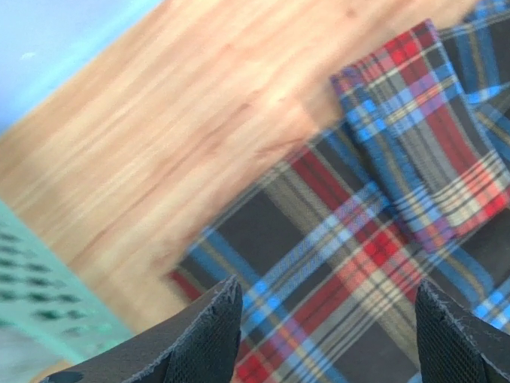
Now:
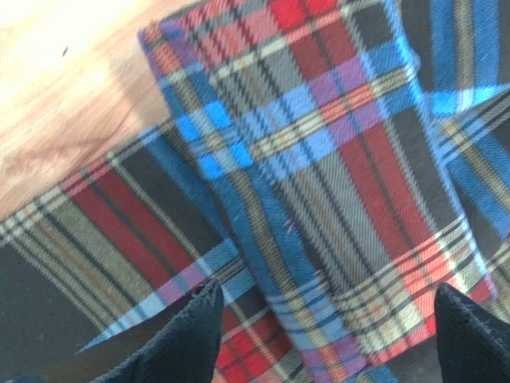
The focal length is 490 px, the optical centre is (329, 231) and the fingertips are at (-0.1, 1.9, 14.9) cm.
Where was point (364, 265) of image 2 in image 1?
[445, 178]
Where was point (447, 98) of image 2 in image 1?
[476, 95]
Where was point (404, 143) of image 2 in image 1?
[457, 114]
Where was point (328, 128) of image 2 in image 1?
[420, 107]
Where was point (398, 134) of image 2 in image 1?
[453, 109]
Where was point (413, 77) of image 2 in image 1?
[456, 81]
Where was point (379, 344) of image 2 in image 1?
[460, 220]
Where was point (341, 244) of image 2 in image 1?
[432, 167]
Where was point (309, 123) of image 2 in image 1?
[411, 106]
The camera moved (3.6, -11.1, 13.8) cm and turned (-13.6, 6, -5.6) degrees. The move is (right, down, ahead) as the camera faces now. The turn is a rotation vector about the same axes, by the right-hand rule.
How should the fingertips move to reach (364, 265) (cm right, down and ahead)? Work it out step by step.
In image 1: (445, 178)
Lens distortion: small
With the camera's turn undone = (445, 178) rotated by (13.6, -6, 5.6) degrees = (407, 67)
Shift in y = 67 - 265 = -198 px
Pixels from centre = 67 - 231 = -164 px
Depth = (focal length * move down - pixels from centre * move ahead) / shift = (490 * (-11.1) - (-164) * 13.8) / (-198) = (-5439 - (-2263.2)) / (-198) = -3175.8 / (-198) = 16.0 cm
Right of the camera = (x - centre x) * depth / focal length = (364 - 329) * 16.0 / 490 = 1.1 cm
Down from the camera = (y - centre y) * depth / focal length = (265 - 231) * 16.0 / 490 = 1.1 cm
Offset = (right, down, depth) - fingertips = (1.1, 1.1, 16.0) - (-0.1, 1.9, 14.9) = (1.2, -0.8, 1.1) cm
Would the fingertips close on that exact spot? maybe
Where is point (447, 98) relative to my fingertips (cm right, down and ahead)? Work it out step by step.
In image 1: (476, 95)
Lens distortion: small
With the camera's turn undone = (476, 95) rotated by (13.6, -6, 5.6) degrees = (452, -21)
Shift in y = -21 - 98 = -119 px
Pixels from centre = -21 - 231 = -252 px
Depth = (focal length * move down - pixels from centre * move ahead) / shift = (490 * (-11.1) - (-252) * 13.8) / (-119) = (-5439 - (-3477.6)) / (-119) = -1961.4 / (-119) = 16.5 cm
Right of the camera = (x - centre x) * depth / focal length = (447 - 329) * 16.5 / 490 = 4.0 cm
Down from the camera = (y - centre y) * depth / focal length = (98 - 231) * 16.5 / 490 = -4.5 cm
Offset = (right, down, depth) - fingertips = (4.0, -4.5, 16.5) - (-0.1, 1.9, 14.9) = (4.1, -6.4, 1.6) cm
Would the fingertips close on that exact spot? no
